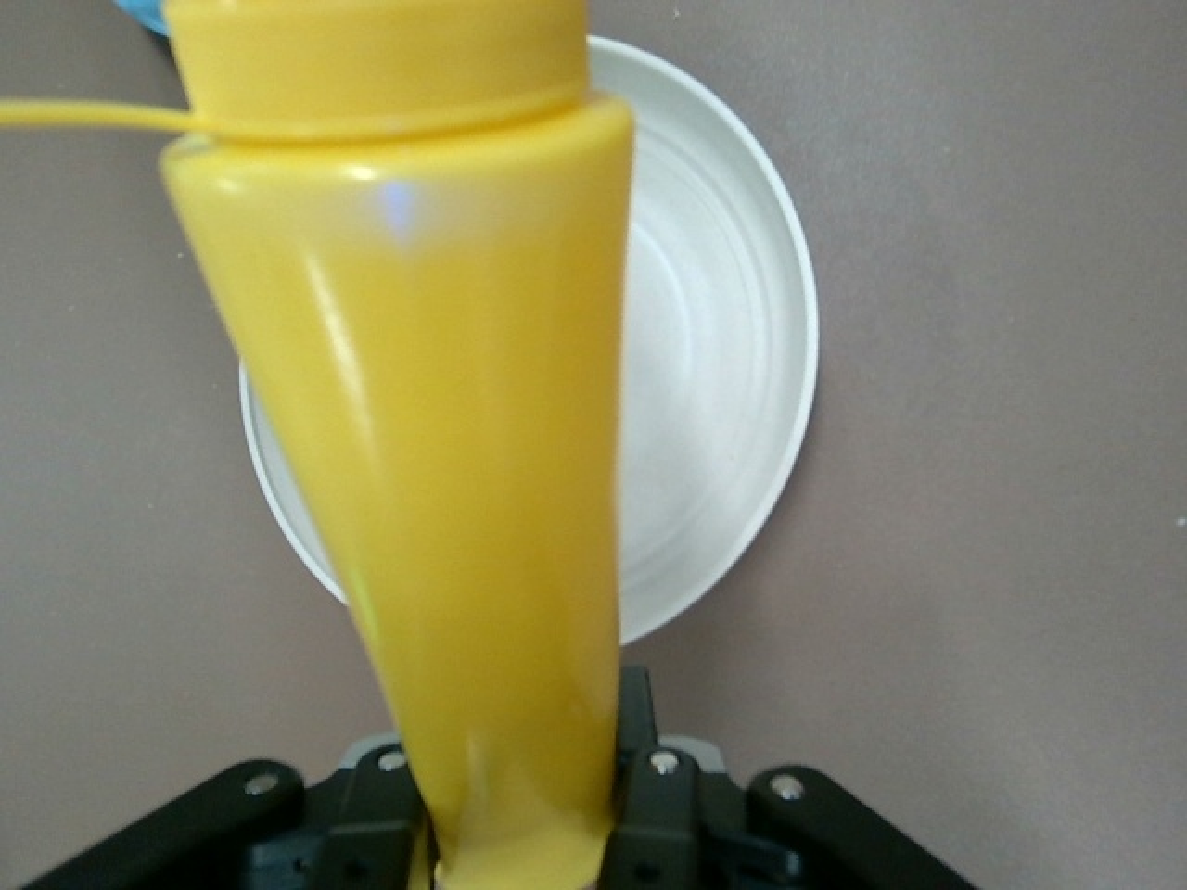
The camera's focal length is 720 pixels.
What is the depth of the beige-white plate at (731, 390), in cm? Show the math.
Real size ~ 14.1 cm
Edge pixels: (698, 84), (724, 571)
Size in pixels = sqrt((724 - 698)**2 + (571 - 84)**2) = 488 px
Depth = focal length * real size / size in pixels = 720 * 14.1 / 488 = 20.8 cm
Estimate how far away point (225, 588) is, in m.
0.29
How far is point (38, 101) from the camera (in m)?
0.33
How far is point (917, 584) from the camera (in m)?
0.21
